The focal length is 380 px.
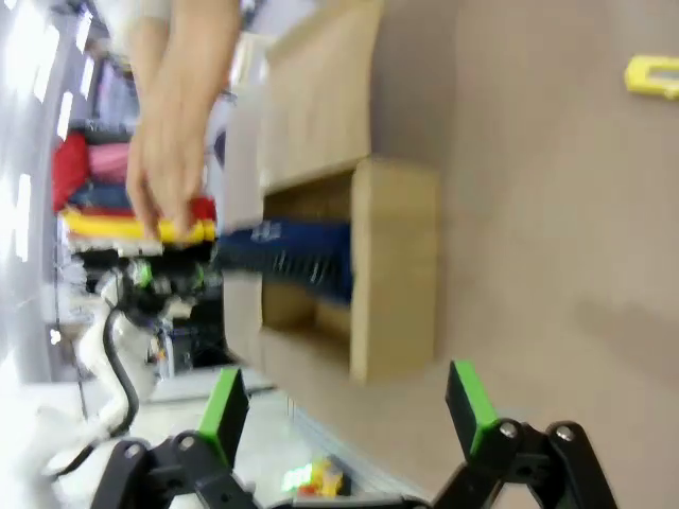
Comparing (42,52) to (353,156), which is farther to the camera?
(42,52)

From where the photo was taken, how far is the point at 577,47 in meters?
0.218

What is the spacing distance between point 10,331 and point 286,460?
4286mm

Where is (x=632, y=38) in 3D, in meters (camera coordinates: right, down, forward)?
(0.206, -0.157, 0.178)

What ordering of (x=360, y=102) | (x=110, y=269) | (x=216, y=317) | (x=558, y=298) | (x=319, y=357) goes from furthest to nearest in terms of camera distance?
(x=216, y=317)
(x=110, y=269)
(x=319, y=357)
(x=360, y=102)
(x=558, y=298)

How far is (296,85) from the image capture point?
0.425 metres

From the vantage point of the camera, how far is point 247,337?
789 mm

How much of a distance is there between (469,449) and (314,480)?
2.364 ft

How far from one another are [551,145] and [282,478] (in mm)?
823

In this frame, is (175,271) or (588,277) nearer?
(588,277)

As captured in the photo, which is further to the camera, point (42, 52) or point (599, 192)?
point (42, 52)

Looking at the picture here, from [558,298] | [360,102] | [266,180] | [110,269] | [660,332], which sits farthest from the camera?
[110,269]

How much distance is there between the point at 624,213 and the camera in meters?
0.206

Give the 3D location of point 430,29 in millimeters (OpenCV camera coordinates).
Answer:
(95, -244, 344)

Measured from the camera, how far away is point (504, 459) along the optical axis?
8.3 centimetres

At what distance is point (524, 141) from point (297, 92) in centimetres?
26.8

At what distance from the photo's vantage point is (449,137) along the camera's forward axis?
13.23 inches

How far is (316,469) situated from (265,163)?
2.017 ft

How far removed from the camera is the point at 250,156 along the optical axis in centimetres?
76.0

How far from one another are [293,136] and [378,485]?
61.5cm

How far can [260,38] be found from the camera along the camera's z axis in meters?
2.228

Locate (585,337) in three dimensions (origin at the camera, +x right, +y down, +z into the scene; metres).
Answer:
(0.174, 0.054, 0.230)

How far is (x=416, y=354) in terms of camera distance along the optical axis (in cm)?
34.3
